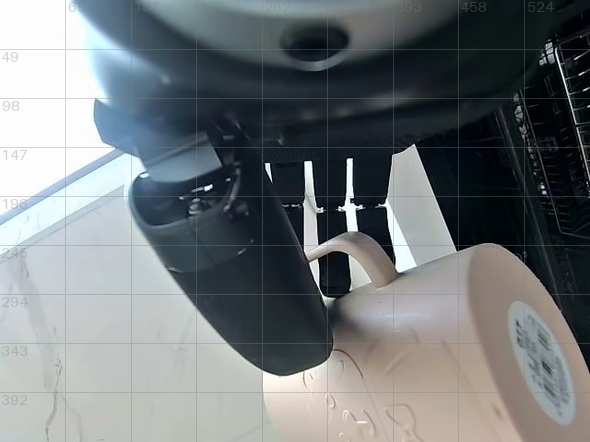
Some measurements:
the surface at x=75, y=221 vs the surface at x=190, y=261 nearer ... The surface at x=190, y=261
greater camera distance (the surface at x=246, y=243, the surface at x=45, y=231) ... The surface at x=45, y=231
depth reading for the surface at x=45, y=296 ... 71.3 centimetres
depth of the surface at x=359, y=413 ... 8.4 centimetres
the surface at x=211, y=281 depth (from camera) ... 6.4 centimetres
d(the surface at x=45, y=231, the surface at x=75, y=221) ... 7.5 centimetres
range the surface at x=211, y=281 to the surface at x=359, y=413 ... 6.2 centimetres
